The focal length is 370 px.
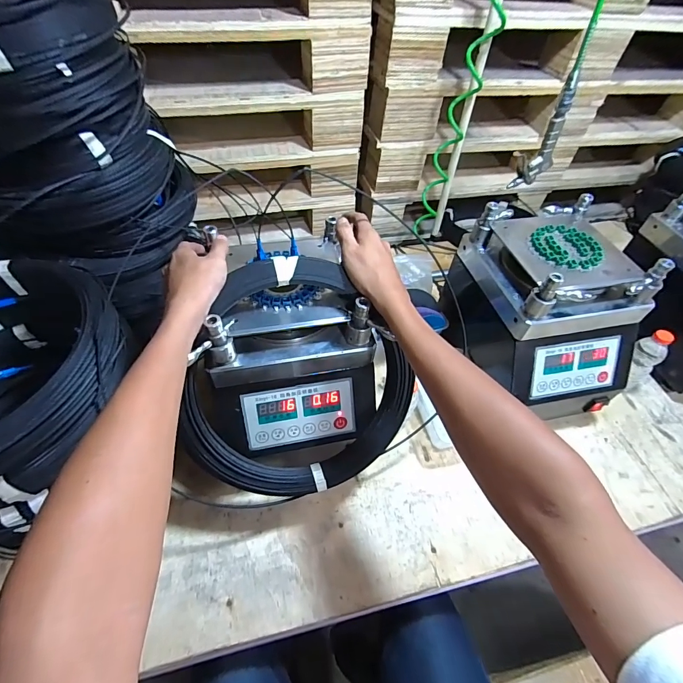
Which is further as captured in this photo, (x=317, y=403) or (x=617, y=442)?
(x=617, y=442)

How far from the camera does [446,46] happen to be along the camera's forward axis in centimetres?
77.8

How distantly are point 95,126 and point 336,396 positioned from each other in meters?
0.498

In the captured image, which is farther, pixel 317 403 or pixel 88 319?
pixel 317 403

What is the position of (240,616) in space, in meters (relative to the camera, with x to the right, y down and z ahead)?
(-0.134, 0.363, 0.479)

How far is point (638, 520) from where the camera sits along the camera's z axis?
0.593 meters

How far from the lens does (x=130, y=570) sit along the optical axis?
8.48 inches

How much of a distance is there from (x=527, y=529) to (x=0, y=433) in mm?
467

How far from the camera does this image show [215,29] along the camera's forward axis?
26.48 inches

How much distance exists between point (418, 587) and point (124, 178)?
0.736 metres

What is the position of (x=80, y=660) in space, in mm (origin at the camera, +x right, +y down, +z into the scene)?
(-128, 156, 175)

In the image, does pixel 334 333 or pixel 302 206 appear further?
pixel 302 206

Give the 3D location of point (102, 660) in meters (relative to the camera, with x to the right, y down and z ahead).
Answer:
(-0.121, 0.162, 0.181)

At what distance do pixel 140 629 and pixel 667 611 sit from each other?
0.295 m

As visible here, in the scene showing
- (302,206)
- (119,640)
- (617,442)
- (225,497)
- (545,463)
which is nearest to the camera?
(119,640)

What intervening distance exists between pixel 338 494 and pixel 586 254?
1.738 feet

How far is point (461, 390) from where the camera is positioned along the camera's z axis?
1.079 feet

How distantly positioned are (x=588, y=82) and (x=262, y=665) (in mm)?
1401

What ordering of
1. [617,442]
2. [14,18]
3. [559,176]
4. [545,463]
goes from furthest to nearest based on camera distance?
[559,176], [617,442], [14,18], [545,463]

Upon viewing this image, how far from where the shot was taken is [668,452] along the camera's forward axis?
667 millimetres

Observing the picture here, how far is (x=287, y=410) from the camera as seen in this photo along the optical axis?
0.502 m

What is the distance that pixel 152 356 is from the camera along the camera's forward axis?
1.025 feet

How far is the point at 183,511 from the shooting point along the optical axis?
0.554m
